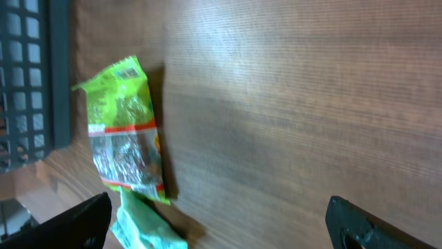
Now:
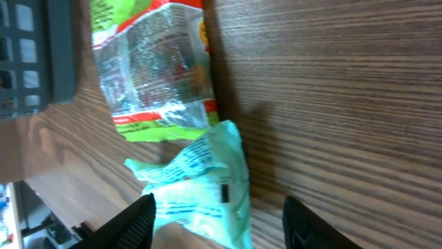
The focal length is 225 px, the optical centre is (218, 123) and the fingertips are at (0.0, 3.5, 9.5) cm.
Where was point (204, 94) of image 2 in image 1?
[156, 180]
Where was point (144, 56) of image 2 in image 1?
[121, 154]
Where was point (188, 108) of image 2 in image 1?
[146, 187]
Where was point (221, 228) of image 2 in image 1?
out of view
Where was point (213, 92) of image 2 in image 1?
[161, 177]
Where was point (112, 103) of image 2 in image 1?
[101, 172]
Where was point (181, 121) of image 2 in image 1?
[143, 192]
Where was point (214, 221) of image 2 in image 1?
out of view
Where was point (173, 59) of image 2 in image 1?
[137, 160]
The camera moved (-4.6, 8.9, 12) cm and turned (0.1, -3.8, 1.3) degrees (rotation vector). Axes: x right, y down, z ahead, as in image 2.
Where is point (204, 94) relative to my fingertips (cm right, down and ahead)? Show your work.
In image 1: (156, 180)
Lens distortion: small
With the camera's turn undone = (156, 180) rotated by (-0.1, 3.8, -1.3) degrees = (173, 181)
Disparity in y = 181 - 94 = 87 px
Pixels from centre = 181 - 123 = 58 px
Depth = (focal length * move down - pixels from centre * move ahead) / disparity = (225 * 8.9 - 58 * 12) / 87 = (2002.5 - 696) / 87 = 1306.5 / 87 = 15.0 cm
Right of the camera = (x - centre x) * depth / focal length = (204 - 218) * 15.0 / 225 = -0.9 cm
Down from the camera = (y - centre y) * depth / focal length = (94 - 123) * 15.0 / 225 = -1.9 cm
Offset = (right, down, depth) - fingertips = (-0.9, -1.9, 15.0) - (0.0, 3.5, 9.5) = (-0.9, -5.4, 5.5) cm
Between the fingers? no
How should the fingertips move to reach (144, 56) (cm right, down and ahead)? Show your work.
In image 1: (121, 154)
Lens distortion: small
With the camera's turn undone = (121, 154) rotated by (-0.1, 3.8, -1.3) degrees = (139, 156)
Disparity in y = 156 - 56 = 100 px
Pixels from centre = 156 - 123 = 33 px
Depth = (focal length * move down - pixels from centre * move ahead) / disparity = (225 * 8.9 - 33 * 12) / 100 = (2002.5 - 396) / 100 = 1606.5 / 100 = 16.1 cm
Right of the camera = (x - centre x) * depth / focal length = (144 - 218) * 16.1 / 225 = -5.3 cm
Down from the camera = (y - centre y) * depth / focal length = (56 - 123) * 16.1 / 225 = -4.8 cm
Offset = (right, down, depth) - fingertips = (-5.3, -4.8, 16.1) - (0.0, 3.5, 9.5) = (-5.3, -8.3, 6.6) cm
Between the fingers? no
